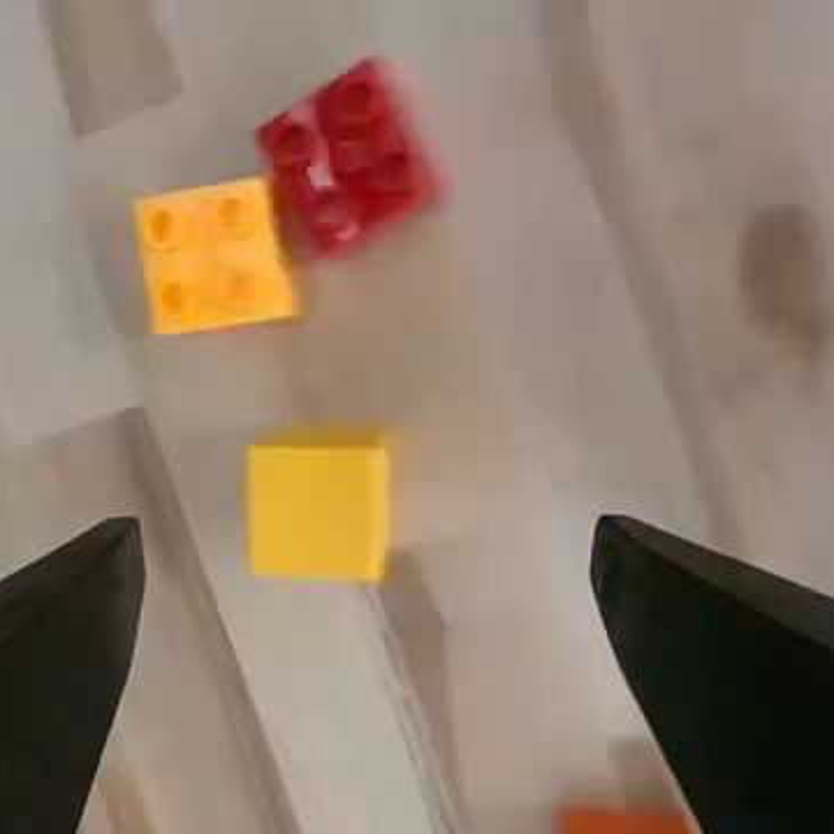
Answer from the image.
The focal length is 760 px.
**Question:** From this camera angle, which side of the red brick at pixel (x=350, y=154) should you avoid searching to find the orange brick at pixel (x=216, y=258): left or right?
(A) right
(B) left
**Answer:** A

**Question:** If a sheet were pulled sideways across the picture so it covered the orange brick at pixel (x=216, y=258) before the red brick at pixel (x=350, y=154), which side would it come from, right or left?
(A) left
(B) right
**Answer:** A

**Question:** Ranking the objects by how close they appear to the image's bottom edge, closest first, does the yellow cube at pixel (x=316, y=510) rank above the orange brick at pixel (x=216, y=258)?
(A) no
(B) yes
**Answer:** B

